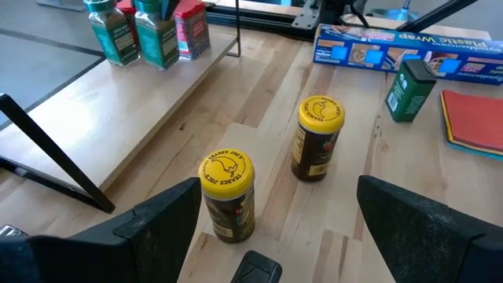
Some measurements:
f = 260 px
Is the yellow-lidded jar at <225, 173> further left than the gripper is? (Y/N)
Y

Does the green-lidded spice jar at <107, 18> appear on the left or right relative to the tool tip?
left

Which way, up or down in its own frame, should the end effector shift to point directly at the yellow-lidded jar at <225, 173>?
down

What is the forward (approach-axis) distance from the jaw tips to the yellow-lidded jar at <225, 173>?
97 mm

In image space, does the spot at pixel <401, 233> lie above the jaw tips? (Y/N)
N

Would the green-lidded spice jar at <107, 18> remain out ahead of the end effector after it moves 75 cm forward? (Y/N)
N

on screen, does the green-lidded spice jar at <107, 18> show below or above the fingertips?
above

